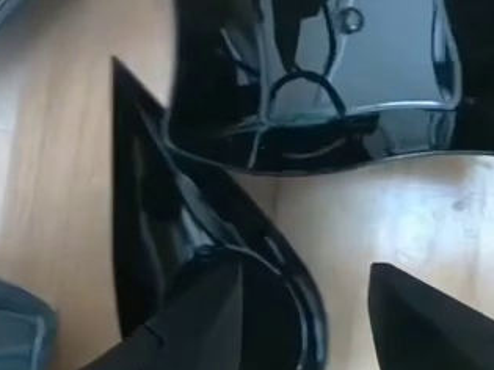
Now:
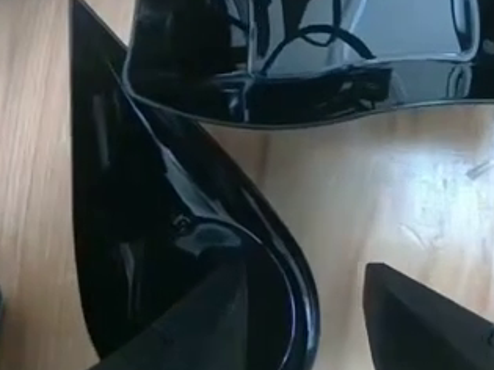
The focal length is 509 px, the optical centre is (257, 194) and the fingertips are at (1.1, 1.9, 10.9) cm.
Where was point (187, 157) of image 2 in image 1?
[213, 201]
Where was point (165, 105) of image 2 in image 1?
[195, 155]
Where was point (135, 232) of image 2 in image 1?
[167, 263]
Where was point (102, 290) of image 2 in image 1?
[136, 315]
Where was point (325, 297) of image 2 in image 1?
[332, 314]
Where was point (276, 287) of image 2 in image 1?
[290, 310]
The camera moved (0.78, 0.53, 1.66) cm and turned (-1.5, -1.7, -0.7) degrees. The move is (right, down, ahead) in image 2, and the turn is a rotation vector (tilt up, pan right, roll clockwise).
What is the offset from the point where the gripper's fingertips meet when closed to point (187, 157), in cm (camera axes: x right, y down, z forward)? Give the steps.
Match in image 1: (213, 201)
Lens distortion: small
With the camera's turn undone = (213, 201) rotated by (1.5, 1.7, 0.7) degrees = (228, 187)
Parallax in x = 228 - 187 = 41 px
Pixels from centre = 228 - 257 = -29 px
Depth = (focal length · move right - pixels from centre · move ahead) / parallax = (509 · 0.78 - (-29) · 1.66) / 41 = (397.02 - (-48.14)) / 41 = 445.16 / 41 = 10.9 cm
Right of the camera = (x - centre x) · depth / focal length = (187 - 257) · 10.9 / 509 = -1.5 cm
Down from the camera = (y - centre y) · depth / focal length = (157 - 194) · 10.9 / 509 = -0.8 cm
Offset = (right, down, depth) - fingertips = (-1.5, -0.8, 10.9) - (1.1, 1.9, 10.9) = (-2.6, -2.7, 0.0) cm
Would the fingertips close on that exact spot? no
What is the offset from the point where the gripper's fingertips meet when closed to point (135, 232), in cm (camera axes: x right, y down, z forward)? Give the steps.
Match in image 1: (167, 263)
Lens distortion: small
With the camera's turn undone = (167, 263) rotated by (1.5, 1.7, 0.7) degrees = (182, 248)
Parallax in x = 182 - 135 = 47 px
Pixels from centre = 182 - 257 = -75 px
Depth = (focal length · move right - pixels from centre · move ahead) / parallax = (509 · 0.78 - (-75) · 1.66) / 47 = (397.02 - (-124.5)) / 47 = 521.52 / 47 = 11.1 cm
Right of the camera = (x - centre x) · depth / focal length = (135 - 257) · 11.1 / 509 = -2.7 cm
Down from the camera = (y - centre y) · depth / focal length = (232 - 194) · 11.1 / 509 = 0.8 cm
Offset = (right, down, depth) - fingertips = (-2.7, 0.8, 11.1) - (1.1, 1.9, 10.9) = (-3.8, -1.1, 0.2) cm
Would the fingertips close on that exact spot? maybe
